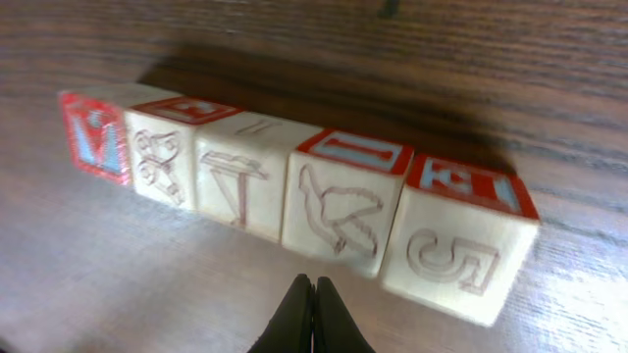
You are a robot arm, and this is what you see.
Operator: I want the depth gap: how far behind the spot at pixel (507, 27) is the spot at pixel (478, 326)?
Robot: ~3.2 centimeters
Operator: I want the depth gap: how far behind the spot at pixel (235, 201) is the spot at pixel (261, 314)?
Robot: ~6.1 centimeters
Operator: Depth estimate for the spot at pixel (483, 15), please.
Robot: ~8.1 centimeters
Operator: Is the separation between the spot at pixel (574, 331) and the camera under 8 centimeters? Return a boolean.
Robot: false
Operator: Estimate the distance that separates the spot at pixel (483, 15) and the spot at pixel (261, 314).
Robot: ~15.0 centimeters
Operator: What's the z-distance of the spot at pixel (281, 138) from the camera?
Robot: ~9.3 centimeters
